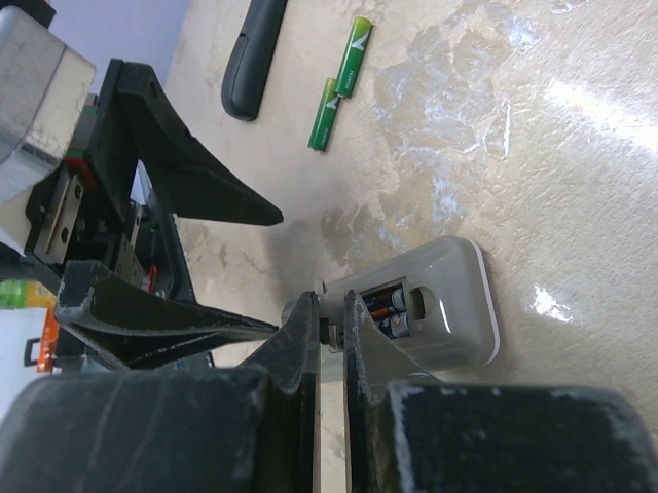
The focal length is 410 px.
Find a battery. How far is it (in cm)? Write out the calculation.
Location: (327, 108)
Edges: (316, 149), (335, 81)
Size in pixels = √((335 − 316)² + (149 − 81)²) = 71 px
True size ≈ 4.1 cm
Depth = focal length × true size ÷ size in pixels = 410 × 4.1 ÷ 71 = 23.7 cm
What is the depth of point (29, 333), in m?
2.091
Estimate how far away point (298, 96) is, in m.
0.287
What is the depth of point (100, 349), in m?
0.168
